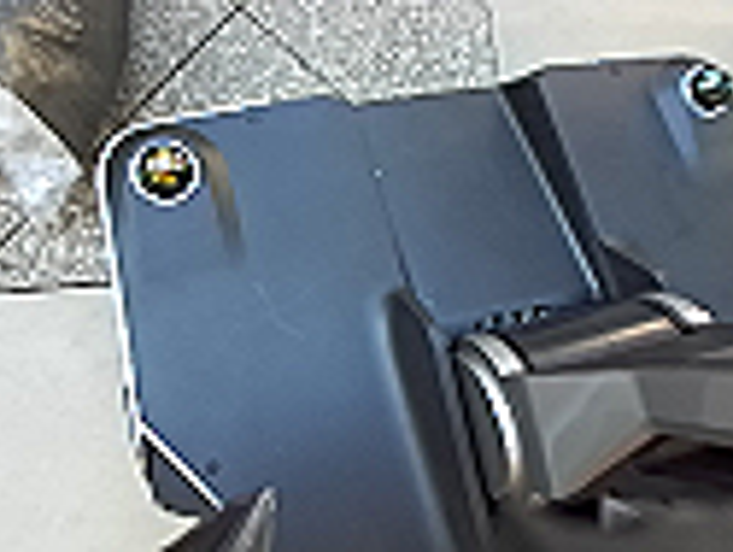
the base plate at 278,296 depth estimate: 43.2 centimetres
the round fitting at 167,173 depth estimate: 43.1 centimetres
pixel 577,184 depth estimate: 52.3 centimetres
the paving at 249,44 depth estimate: 77.9 centimetres
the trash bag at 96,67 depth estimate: 60.6 centimetres
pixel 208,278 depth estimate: 42.5 centimetres
